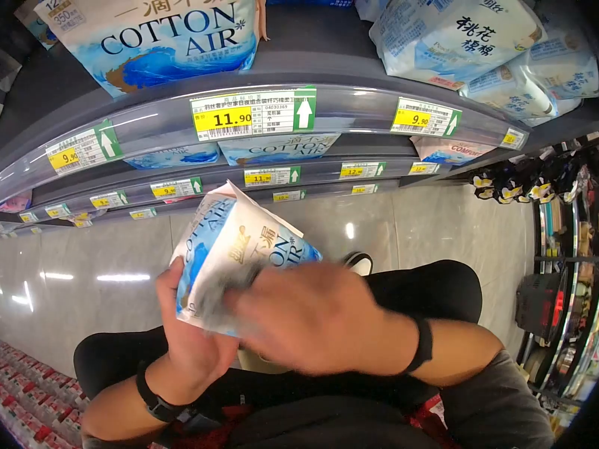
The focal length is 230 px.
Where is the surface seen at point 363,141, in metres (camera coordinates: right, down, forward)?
(0.115, -0.146, 0.380)

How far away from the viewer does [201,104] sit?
0.14 meters

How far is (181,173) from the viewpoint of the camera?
33.7cm

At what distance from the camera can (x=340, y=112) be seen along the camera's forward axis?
175mm

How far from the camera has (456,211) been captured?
0.91 meters

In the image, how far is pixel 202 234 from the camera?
17.5 centimetres

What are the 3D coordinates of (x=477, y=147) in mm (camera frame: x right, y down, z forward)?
(338, -138, 317)

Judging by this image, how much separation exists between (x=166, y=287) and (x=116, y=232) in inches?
27.37

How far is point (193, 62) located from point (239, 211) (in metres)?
0.11

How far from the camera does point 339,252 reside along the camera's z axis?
78.0cm

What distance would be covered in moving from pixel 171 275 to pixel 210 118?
0.14 m

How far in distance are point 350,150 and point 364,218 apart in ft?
1.50

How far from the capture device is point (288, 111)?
0.16m

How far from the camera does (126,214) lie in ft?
2.03

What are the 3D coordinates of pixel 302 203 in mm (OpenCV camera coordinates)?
(9, -71, 787)

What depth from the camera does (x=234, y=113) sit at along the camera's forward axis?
0.15 m
